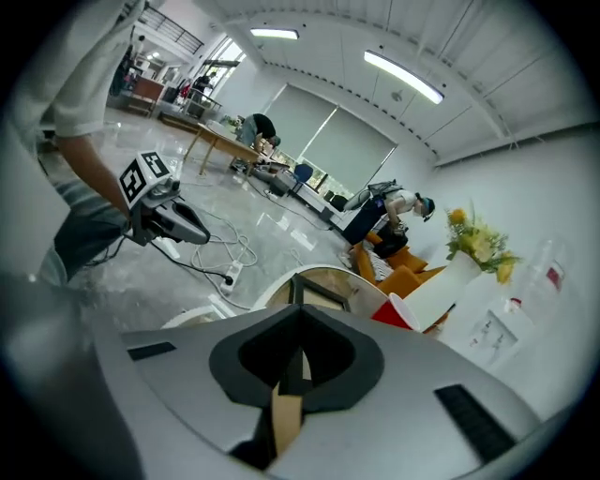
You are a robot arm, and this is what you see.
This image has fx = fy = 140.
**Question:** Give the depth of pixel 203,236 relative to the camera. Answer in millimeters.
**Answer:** 226

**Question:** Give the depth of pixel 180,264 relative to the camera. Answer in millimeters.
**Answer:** 515

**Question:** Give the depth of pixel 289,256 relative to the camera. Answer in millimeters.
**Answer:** 1158

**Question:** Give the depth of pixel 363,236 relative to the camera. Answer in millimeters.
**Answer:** 1756

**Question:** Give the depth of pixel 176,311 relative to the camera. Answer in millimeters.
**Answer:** 374

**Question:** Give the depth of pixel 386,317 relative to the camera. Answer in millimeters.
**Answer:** 186

